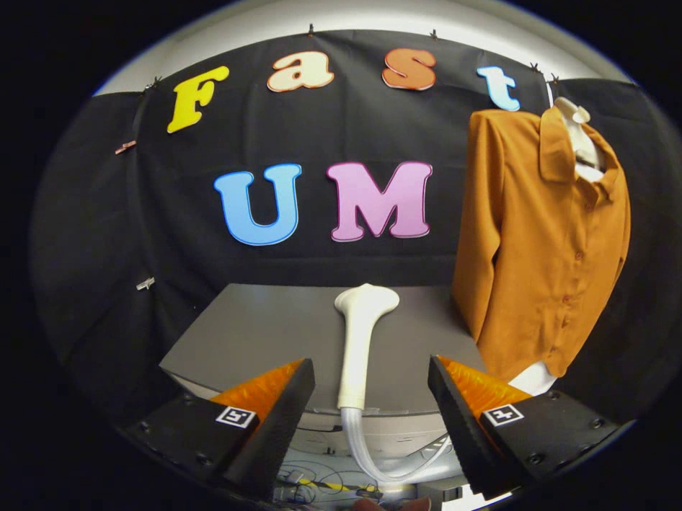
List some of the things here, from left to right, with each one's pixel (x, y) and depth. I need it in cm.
blue letter U: [233, 187]; 65.2 cm
white garment steamer head: [361, 307]; 39.5 cm
purple letter M: [404, 192]; 76.6 cm
orange shirt: [543, 247]; 28.6 cm

